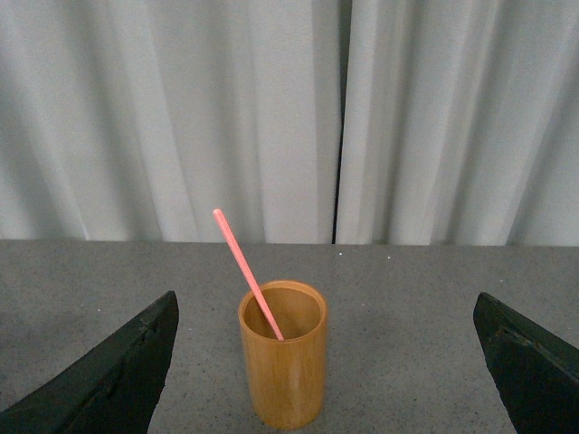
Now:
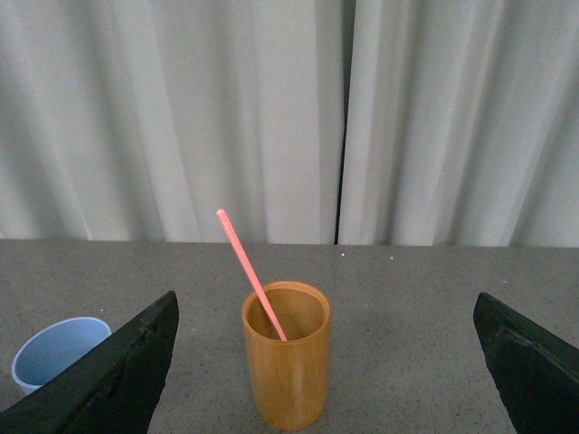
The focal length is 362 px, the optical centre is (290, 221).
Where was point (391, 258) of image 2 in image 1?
[388, 257]
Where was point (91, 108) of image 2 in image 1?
[88, 108]
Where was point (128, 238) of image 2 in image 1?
[125, 238]
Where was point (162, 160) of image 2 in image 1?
[159, 160]
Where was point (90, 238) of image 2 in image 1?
[87, 238]
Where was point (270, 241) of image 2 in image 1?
[267, 241]
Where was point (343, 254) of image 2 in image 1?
[340, 253]
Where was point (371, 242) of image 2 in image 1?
[368, 242]
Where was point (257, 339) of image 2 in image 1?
[253, 338]
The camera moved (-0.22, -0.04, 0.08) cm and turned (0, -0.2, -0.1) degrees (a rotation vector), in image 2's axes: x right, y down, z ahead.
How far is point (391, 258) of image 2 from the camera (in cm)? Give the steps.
In image 1: (388, 257)
Lens distortion: small
Without the rotation = (388, 257) rotated by (0, 0.2, 0.1) degrees = (389, 257)
Parallax in x = 389 - 391 = -2 px, too small to triangulate
Estimated depth: about 60.3 cm
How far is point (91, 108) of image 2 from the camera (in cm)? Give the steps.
In image 1: (88, 108)
Lens distortion: small
Without the rotation = (88, 108) rotated by (0, 0.2, 0.1) degrees = (90, 108)
Parallax in x = 90 - 91 = -1 px, too small to triangulate
Estimated depth: about 54.8 cm
